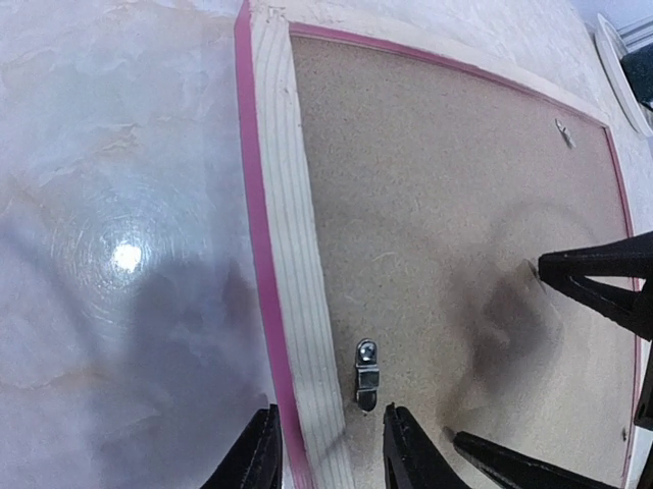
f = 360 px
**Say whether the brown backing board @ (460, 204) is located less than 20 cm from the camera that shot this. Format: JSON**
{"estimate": true}

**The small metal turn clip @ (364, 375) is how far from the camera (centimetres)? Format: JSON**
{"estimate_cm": 11.1}

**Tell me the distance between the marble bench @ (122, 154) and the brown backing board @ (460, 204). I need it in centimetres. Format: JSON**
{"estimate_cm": 12.9}

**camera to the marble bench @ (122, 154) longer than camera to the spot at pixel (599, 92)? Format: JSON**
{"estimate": false}

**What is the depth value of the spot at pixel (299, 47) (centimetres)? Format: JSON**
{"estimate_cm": 11.9}

